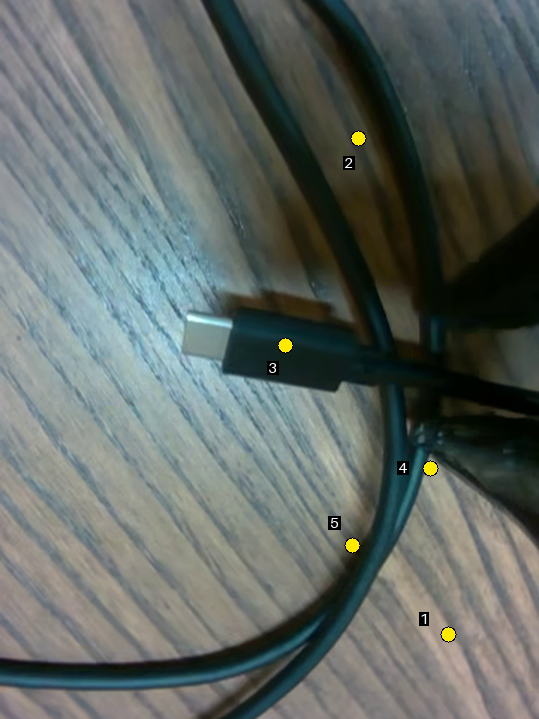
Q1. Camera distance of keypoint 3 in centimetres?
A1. about 8 cm

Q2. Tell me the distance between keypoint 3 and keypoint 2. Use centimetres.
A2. about 5 cm

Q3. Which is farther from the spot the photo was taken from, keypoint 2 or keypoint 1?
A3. keypoint 1

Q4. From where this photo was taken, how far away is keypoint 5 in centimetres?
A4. about 11 cm

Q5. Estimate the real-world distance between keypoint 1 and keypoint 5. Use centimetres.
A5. about 3 cm

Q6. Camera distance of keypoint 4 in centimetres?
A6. about 11 cm

